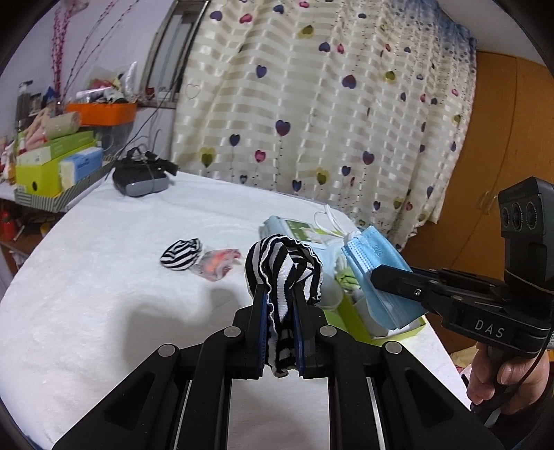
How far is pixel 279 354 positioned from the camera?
90 mm

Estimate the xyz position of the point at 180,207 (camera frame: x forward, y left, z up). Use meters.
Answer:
(0.428, 0.208, 0.058)

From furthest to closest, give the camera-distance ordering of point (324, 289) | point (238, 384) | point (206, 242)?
point (206, 242), point (324, 289), point (238, 384)

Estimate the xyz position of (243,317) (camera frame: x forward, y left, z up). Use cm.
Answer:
(9.1, 1.5, -3.8)

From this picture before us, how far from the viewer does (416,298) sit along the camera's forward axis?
0.117 m

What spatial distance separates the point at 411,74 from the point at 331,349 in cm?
112.9

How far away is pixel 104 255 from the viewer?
0.816 feet

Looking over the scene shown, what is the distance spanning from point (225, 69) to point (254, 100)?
0.160m

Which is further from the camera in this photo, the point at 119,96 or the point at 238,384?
the point at 119,96

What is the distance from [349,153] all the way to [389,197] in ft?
1.173

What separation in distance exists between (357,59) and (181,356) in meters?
0.950

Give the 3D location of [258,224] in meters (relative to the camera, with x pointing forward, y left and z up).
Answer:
(0.474, 0.040, 0.022)

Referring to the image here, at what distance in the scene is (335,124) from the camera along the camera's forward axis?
0.744m

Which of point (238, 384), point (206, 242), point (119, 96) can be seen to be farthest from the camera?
point (119, 96)

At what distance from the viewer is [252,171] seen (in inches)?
31.19

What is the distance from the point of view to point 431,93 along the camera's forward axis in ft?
2.187

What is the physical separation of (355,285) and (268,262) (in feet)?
0.892

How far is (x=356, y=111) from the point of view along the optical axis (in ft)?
2.279

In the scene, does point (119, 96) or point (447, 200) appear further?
point (447, 200)

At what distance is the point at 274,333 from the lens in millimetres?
95

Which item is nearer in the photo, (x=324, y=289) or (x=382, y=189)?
(x=324, y=289)

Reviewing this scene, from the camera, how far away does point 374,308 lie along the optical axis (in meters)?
0.150

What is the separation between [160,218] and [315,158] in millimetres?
647
